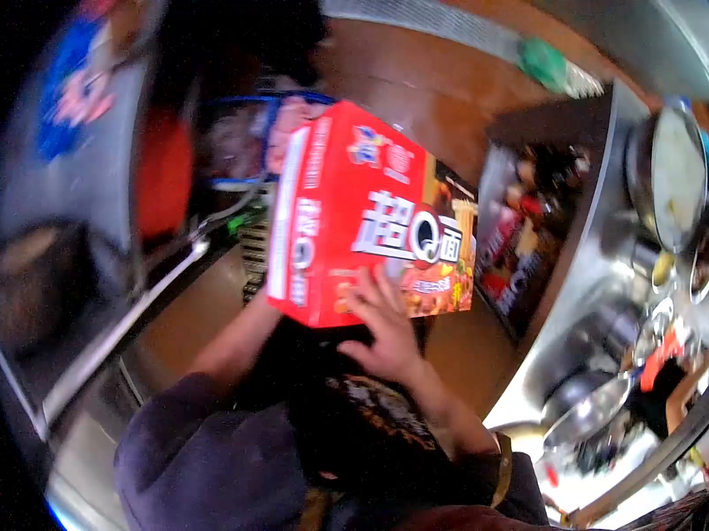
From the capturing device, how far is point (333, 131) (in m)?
0.325

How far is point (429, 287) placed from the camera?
46.6cm

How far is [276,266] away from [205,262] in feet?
2.562

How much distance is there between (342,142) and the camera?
1.073 ft

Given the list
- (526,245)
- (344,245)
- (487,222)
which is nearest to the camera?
(344,245)

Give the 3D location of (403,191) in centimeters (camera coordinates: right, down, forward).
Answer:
(7.3, -11.3, 39.9)

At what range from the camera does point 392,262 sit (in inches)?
15.36

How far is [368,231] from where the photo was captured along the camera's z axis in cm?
35.7

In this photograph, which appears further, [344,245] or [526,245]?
[526,245]

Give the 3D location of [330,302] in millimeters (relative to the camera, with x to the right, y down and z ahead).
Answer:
(-29, 44, 324)

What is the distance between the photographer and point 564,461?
115.2 centimetres

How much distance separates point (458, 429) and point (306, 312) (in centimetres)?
28.8

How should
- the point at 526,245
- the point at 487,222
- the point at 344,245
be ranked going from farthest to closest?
the point at 487,222 → the point at 526,245 → the point at 344,245

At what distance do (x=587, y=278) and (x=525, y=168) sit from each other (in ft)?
1.785

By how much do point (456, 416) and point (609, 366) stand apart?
55.4cm

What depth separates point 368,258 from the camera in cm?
35.8

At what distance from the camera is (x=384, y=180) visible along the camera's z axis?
14.55 inches

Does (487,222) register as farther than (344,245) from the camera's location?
Yes

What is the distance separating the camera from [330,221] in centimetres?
32.5

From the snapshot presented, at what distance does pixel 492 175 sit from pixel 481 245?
0.279 meters

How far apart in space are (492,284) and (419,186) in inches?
26.29

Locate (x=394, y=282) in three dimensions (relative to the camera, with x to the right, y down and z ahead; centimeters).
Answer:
(5.7, 2.4, 38.6)
